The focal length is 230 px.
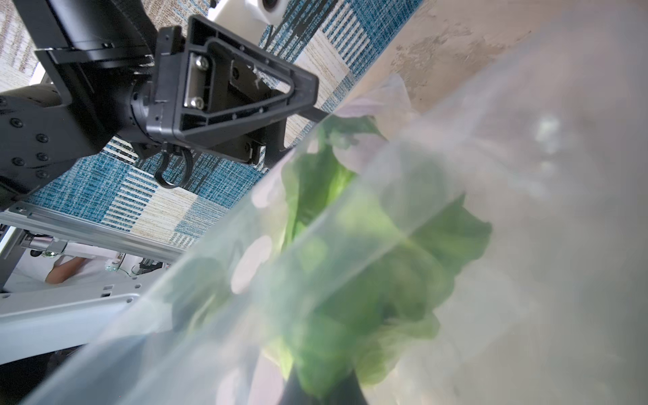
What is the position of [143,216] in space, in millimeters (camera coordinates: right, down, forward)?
(-447, 37, 573)

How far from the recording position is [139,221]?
577 millimetres

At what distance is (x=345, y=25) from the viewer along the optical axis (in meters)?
0.479

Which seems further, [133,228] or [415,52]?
[133,228]

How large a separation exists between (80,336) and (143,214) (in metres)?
0.375

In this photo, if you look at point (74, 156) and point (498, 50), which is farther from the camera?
point (498, 50)

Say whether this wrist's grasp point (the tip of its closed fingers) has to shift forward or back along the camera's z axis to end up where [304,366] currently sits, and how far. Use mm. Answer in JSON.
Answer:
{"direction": "back", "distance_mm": 26}

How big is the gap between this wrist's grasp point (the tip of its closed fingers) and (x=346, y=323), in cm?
1.2

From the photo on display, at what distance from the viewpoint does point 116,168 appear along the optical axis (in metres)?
0.491

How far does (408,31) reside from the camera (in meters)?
0.421

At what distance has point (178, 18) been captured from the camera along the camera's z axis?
391mm

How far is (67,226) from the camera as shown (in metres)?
0.504

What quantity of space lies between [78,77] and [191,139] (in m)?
0.097

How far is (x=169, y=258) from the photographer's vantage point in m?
0.647

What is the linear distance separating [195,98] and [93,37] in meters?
0.090

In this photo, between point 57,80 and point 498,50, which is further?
point 498,50

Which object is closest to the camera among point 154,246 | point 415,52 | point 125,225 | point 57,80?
point 57,80

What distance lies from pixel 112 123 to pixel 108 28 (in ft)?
0.196

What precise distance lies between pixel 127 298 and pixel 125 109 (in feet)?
0.539

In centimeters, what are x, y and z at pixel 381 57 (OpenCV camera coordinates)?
(12.1, -26.2, 44.8)

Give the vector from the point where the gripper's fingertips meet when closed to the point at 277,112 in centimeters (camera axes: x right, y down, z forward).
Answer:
(-2.6, -9.9, 3.9)

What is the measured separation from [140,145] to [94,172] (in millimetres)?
435

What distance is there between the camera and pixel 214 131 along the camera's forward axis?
14.3 centimetres

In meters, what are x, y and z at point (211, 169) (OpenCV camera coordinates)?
(-0.272, -0.072, 0.566)

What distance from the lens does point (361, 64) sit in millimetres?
534

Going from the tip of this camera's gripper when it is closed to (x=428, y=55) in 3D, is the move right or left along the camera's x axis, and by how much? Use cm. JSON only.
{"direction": "right", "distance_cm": 17.3}

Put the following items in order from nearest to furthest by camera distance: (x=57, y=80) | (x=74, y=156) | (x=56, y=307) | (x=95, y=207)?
(x=57, y=80) → (x=74, y=156) → (x=56, y=307) → (x=95, y=207)
